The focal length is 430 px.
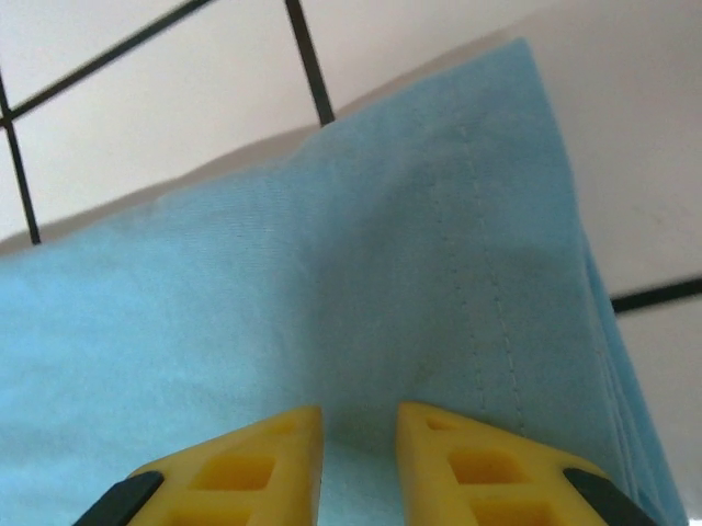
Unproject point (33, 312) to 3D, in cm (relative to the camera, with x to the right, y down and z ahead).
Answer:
(-9.4, 1.3, 12.7)

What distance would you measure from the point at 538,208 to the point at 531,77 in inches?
1.00

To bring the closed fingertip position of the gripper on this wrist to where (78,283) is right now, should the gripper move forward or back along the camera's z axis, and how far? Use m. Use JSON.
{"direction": "forward", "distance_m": 0.027}

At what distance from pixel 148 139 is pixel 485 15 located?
0.09 m

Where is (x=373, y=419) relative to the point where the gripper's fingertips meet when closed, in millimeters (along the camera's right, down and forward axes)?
(3, -1, 2)

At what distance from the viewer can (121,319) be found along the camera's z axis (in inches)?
4.63

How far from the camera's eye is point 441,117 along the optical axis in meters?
0.09

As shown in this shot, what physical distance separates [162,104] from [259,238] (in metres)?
0.05

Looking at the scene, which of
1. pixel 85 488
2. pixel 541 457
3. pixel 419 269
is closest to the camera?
pixel 541 457

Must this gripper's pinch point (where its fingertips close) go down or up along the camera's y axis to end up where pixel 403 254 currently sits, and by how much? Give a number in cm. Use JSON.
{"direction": "up", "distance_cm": 3.7}

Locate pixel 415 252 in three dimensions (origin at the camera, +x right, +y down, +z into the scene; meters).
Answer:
(0.013, -0.003, 0.091)

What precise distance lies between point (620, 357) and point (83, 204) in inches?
5.49

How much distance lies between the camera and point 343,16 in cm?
9.8

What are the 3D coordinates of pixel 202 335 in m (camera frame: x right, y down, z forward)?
(-0.038, 0.017, 0.110)

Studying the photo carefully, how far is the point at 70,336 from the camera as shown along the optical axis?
0.12m

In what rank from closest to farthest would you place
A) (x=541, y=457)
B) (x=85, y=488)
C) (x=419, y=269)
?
(x=541, y=457)
(x=419, y=269)
(x=85, y=488)

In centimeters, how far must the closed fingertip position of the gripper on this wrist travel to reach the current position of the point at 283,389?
2.1

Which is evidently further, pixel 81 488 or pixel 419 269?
pixel 81 488

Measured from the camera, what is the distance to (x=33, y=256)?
0.13 meters

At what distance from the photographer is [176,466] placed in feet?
0.21

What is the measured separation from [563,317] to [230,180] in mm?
80

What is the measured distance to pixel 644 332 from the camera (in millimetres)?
80

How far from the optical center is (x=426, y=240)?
90mm

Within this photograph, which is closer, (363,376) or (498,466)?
(498,466)

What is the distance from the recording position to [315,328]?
9.9 centimetres

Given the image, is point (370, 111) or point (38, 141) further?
point (38, 141)
